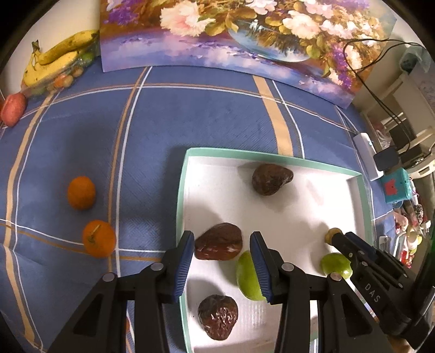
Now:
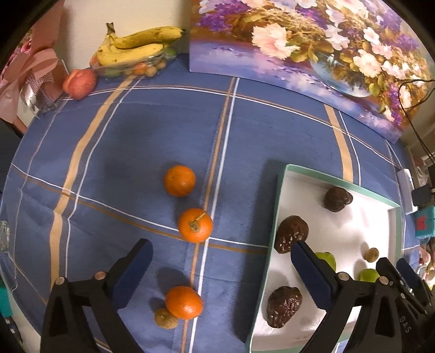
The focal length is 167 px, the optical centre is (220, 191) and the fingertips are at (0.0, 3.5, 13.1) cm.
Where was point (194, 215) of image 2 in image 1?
[91, 228]
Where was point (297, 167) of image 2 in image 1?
[204, 150]
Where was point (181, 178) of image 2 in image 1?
[77, 190]
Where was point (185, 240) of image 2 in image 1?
[93, 255]
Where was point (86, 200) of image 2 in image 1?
[22, 228]
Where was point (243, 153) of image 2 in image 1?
[144, 147]
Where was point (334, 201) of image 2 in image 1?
[263, 183]
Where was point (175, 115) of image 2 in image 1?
[81, 122]
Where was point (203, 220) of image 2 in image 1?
[99, 232]
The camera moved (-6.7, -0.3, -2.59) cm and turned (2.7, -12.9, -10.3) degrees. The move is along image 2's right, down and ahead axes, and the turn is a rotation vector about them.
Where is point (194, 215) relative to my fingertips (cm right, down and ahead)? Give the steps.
Match in image 1: (91, 228)
Lens distortion: too large to triangulate
Depth ~ 16.2 cm
Right of the camera = (x - centre x) * depth / focal length = (194 - 220) * 16.2 / 167 = -2.5 cm
Down from the camera = (y - centre y) * depth / focal length = (215 - 191) * 16.2 / 167 = 2.3 cm
From the fingertips = (right, down, depth) - fingertips = (-2.5, 2.3, 16.2) - (0.0, 3.5, 13.1) = (-2.5, -1.2, 3.1) cm
Between the fingers? no
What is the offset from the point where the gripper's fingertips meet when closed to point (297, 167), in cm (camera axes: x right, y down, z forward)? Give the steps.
Match in image 1: (204, 150)
Lens distortion: too large to triangulate
Depth ~ 18.5 cm
Right of the camera ~ 9.4 cm
Down from the camera ~ -2.8 cm
From the fingertips = (right, down, depth) - fingertips = (9.4, -2.8, 18.5) - (0.0, 3.5, 13.1) = (9.4, -6.3, 5.4) cm
Between the fingers? no
